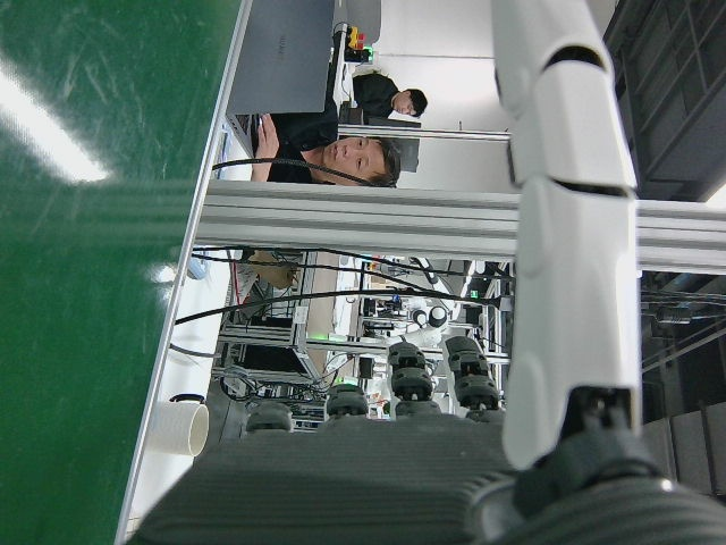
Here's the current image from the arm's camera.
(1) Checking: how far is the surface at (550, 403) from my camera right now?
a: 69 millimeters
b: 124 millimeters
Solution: b
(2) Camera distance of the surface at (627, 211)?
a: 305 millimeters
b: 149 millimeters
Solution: b
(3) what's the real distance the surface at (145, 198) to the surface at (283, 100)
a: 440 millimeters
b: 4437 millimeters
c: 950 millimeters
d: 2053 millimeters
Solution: c
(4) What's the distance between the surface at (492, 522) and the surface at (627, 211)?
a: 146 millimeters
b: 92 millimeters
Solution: b
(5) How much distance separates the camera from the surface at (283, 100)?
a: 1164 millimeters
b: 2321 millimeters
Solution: a
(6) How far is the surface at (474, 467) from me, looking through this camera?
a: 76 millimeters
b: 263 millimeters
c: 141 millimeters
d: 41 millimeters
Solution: c
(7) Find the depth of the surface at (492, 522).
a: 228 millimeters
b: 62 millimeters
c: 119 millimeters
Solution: c
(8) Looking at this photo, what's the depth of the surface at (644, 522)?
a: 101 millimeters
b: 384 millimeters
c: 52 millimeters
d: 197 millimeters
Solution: a
